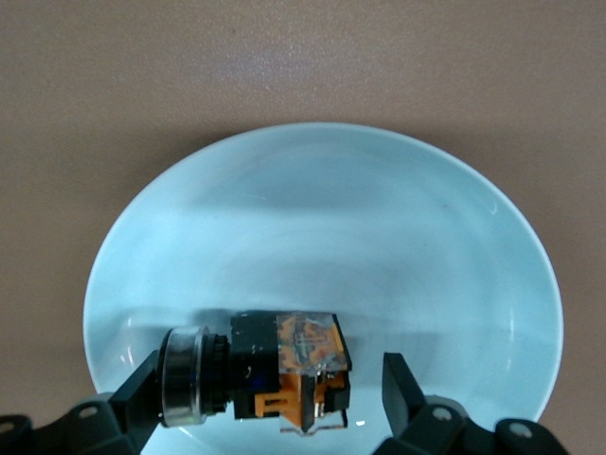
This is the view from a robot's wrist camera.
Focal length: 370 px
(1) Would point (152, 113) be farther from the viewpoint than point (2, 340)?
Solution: No.
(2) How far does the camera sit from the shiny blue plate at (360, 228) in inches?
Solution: The camera is 5.7 inches from the shiny blue plate at (360, 228).
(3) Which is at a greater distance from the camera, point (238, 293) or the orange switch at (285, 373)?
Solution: Looks like point (238, 293).
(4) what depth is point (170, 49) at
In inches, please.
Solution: Roughly 5.0 inches.
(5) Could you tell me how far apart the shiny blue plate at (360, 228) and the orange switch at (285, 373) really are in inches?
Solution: My estimate is 2.4 inches.
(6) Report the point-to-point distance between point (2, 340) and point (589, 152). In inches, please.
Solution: Best guess: 10.2 inches.
